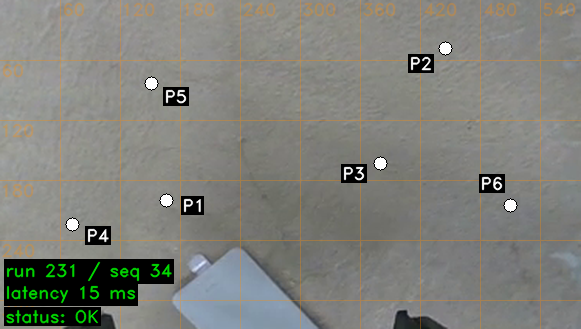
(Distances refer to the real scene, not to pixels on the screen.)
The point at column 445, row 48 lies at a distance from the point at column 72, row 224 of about 100 mm.
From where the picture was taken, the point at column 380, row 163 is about 165 mm away.
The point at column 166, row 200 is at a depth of 165 mm.
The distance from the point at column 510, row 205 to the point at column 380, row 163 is 35 mm.
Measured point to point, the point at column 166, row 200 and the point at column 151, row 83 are 29 mm apart.
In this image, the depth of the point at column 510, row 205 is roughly 170 mm.
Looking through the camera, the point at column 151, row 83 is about 156 mm away.
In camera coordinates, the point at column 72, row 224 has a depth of 166 mm.
